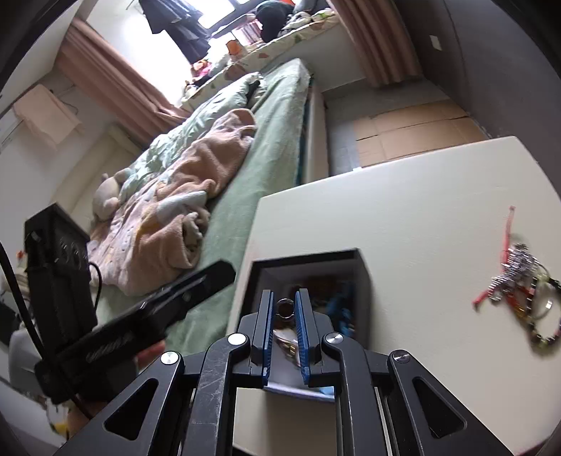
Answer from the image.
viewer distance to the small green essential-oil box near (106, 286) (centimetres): Not in frame
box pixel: (363, 281)
